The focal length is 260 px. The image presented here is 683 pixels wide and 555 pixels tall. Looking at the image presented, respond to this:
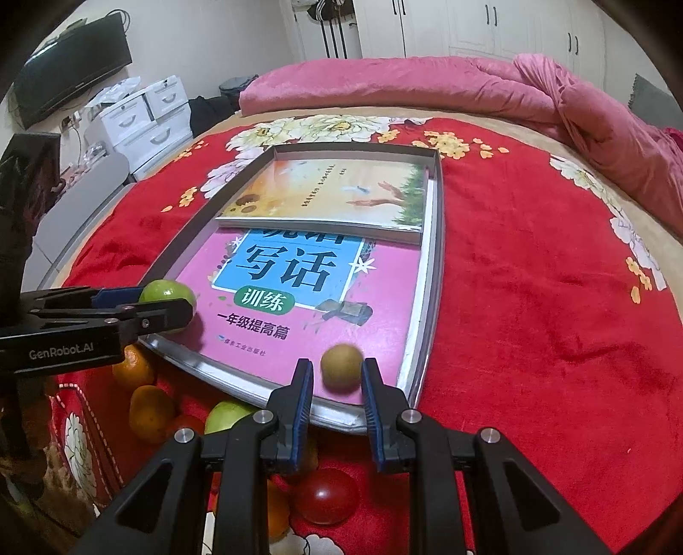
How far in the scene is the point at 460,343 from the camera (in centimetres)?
14.6

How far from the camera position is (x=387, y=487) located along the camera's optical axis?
0.107 metres

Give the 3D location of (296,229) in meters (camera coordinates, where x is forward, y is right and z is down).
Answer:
(0.227, -0.038, -0.062)

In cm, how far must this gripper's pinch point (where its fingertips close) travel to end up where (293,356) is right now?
4.0

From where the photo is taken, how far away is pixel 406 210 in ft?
0.700

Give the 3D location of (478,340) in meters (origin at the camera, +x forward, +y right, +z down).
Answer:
(0.146, 0.087, 0.026)

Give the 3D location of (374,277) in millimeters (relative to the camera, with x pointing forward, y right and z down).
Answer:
(188, 26, -15)

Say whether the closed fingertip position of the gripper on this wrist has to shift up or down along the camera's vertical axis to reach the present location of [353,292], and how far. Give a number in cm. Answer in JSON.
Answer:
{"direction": "up", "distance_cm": 4.1}

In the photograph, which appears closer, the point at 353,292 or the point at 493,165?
the point at 353,292

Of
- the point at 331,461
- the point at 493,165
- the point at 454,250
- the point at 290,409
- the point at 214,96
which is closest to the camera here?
the point at 290,409

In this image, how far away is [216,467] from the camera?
61 mm

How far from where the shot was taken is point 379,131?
1.150ft

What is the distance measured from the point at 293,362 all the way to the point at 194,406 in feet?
0.253

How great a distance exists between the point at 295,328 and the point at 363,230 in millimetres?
98

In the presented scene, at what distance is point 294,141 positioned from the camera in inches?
14.51

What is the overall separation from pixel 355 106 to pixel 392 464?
71.0 cm

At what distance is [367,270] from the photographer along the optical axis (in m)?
0.192

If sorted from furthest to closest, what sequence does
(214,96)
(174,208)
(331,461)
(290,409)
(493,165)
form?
(214,96)
(174,208)
(493,165)
(331,461)
(290,409)

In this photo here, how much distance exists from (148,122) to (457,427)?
1.635 m

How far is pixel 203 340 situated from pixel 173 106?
158.2cm

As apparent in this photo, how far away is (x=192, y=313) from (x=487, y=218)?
0.252 m

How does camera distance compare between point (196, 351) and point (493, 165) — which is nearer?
point (196, 351)

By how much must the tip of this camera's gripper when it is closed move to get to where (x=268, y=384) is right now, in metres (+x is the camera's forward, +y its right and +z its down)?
(0.015, -0.042, 0.013)

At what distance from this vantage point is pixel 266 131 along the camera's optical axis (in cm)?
40.7

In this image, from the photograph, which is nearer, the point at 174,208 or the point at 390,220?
the point at 390,220

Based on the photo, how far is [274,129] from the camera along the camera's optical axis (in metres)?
0.406

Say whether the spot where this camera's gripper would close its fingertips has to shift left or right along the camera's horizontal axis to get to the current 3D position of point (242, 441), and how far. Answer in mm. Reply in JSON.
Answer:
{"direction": "left", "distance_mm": 29}
